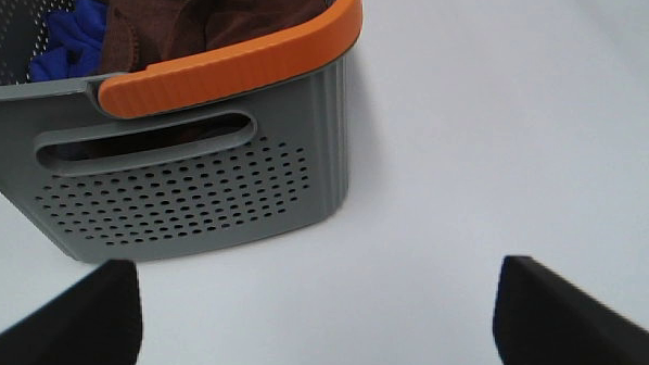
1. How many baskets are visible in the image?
One
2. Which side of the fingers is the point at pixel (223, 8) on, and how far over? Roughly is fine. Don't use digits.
left three inches
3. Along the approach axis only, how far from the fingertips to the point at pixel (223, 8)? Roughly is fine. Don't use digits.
fifteen inches
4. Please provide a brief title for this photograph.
Laundry basket on a white surface
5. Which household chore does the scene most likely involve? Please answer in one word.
Laundry
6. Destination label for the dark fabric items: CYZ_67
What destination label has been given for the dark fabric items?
The destination label for the dark fabric items is CYZ_67.
